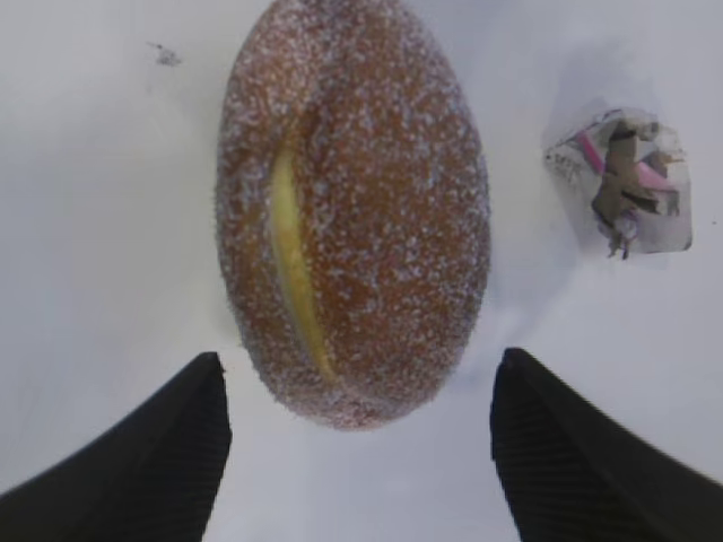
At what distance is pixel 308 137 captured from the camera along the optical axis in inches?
4.20

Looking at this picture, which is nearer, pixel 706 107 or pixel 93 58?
pixel 93 58

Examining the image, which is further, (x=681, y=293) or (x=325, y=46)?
(x=681, y=293)

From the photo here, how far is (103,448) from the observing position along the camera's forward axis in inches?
3.16

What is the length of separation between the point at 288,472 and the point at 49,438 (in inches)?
2.90

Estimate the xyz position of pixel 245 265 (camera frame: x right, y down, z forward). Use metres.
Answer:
(-0.024, 0.003, 0.112)

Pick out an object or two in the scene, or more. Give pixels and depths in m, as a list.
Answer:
- bread (353, 209): 0.106 m

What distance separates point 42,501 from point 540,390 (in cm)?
7.6

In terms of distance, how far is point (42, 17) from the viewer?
0.463 feet

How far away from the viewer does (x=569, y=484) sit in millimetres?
84

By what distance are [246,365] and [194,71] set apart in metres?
0.088

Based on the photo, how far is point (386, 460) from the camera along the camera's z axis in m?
0.192

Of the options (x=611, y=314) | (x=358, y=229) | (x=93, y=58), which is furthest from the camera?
(x=611, y=314)

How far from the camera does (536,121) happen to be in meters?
0.174

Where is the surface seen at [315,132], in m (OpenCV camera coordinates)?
(-0.009, -0.023, 0.106)

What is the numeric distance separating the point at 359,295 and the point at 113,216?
85 mm

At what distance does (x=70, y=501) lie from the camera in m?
0.067

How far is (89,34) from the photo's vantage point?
144 millimetres
